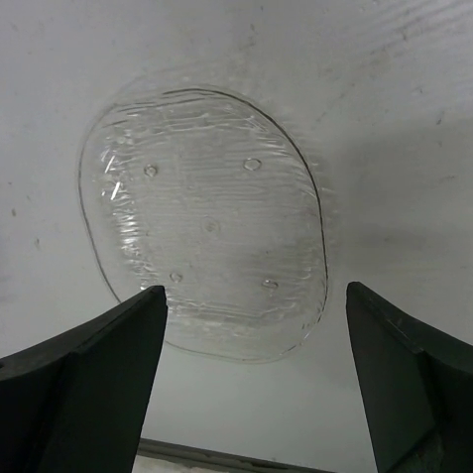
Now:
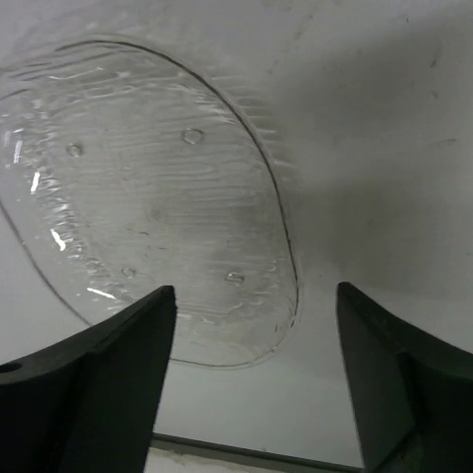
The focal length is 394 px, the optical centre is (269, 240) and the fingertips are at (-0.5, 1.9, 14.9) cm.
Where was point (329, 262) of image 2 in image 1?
[353, 272]
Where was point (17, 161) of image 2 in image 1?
[102, 176]
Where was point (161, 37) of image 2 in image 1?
[239, 89]
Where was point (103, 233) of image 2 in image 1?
[160, 241]
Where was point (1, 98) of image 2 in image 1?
[101, 127]
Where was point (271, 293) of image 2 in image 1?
[301, 298]
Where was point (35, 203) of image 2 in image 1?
[108, 212]
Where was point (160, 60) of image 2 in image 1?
[239, 105]
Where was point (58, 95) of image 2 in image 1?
[146, 127]
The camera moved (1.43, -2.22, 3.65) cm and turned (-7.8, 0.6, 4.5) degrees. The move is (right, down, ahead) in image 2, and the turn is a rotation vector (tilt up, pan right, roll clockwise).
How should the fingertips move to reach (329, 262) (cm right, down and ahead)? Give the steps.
Same point in image 1: (353, 272)
Lens distortion: small
Without the rotation = (353, 272) rotated by (7.8, -0.6, -4.5) degrees = (349, 212)
Shift in y = 212 − 262 = -50 px
Pixels from centre = 212 − 240 = -28 px
Depth = (focal length × move down − pixels from centre × move ahead) ÷ shift = (394 × (-2.22) − (-28) × 3.65) ÷ (-50) = (-874.68 − (-102.2)) ÷ (-50) = -772.48 ÷ (-50) = 15.4 cm
Right of the camera = (x − centre x) × depth ÷ focal length = (329 − 269) × 15.4 ÷ 394 = 2.3 cm
Down from the camera = (y − centre y) × depth ÷ focal length = (262 − 240) × 15.4 ÷ 394 = 0.9 cm
Offset = (right, down, depth) − fingertips = (2.3, 0.9, 15.4) − (-0.5, 1.9, 14.9) = (2.8, -1.0, 0.5) cm
Would the fingertips close on that exact spot? maybe
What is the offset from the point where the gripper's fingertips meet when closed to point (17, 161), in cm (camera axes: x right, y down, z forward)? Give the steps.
Same point in image 1: (102, 176)
Lens distortion: small
Without the rotation = (102, 176) rotated by (7.8, -0.6, -4.5) degrees = (85, 133)
Shift in x = 85 − 17 = 68 px
Pixels from centre = 85 − 269 = -184 px
Depth = (focal length × move right − pixels from centre × move ahead) ÷ shift = (394 × 1.43 − (-184) × 3.65) ÷ 68 = (563.42 − (-671.6)) ÷ 68 = 1235.02 ÷ 68 = 18.2 cm
Right of the camera ≈ -11.8 cm
Down from the camera ≈ -3.7 cm
Offset = (right, down, depth) − fingertips = (-11.8, -3.7, 18.2) − (-0.5, 1.9, 14.9) = (-11.3, -5.6, 3.3) cm
Would the fingertips close on that exact spot? no
